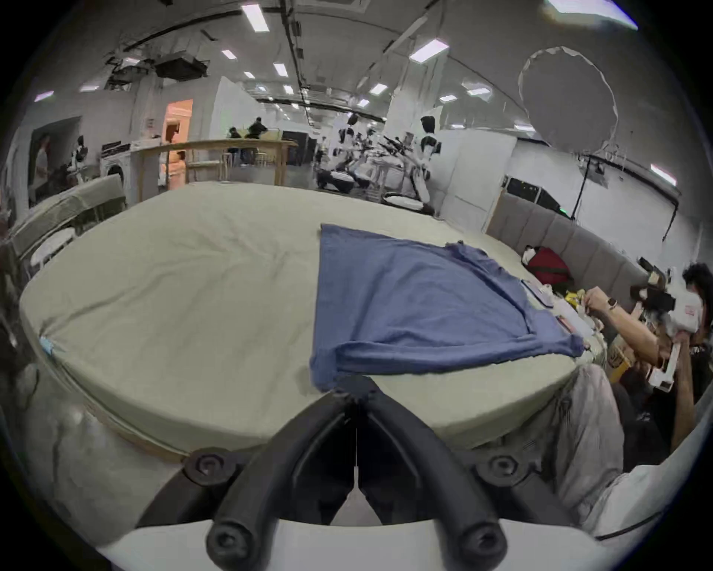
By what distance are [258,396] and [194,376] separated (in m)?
0.072

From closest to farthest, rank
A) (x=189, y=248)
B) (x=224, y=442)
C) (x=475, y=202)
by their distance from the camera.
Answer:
(x=224, y=442) < (x=189, y=248) < (x=475, y=202)

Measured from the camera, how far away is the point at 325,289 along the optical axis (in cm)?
32.5

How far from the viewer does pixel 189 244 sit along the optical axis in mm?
357

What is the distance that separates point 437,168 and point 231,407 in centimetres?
424.3

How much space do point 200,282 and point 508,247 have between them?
1474mm

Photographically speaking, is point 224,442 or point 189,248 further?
point 189,248

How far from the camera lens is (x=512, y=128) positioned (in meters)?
4.864

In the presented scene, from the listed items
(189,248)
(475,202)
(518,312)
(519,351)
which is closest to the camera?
(519,351)

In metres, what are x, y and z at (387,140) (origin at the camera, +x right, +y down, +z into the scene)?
(0.357, -1.710, 2.089)

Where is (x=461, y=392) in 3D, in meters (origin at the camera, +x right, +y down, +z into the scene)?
(0.130, 0.132, 0.221)

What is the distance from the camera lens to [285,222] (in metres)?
0.559

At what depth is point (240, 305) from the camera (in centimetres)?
26.0

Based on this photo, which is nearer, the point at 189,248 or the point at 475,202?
the point at 189,248

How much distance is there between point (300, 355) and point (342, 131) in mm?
3988

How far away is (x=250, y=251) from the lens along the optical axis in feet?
1.250

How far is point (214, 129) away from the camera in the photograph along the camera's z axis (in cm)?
423.8

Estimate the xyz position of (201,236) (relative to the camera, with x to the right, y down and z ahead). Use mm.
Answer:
(-360, -116, 396)

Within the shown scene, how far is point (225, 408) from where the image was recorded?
0.481 ft

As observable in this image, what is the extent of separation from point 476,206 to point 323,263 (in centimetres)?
314.8

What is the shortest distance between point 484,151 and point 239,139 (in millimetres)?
3163

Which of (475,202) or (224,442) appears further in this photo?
(475,202)

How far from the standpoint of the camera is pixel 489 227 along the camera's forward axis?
4.219ft
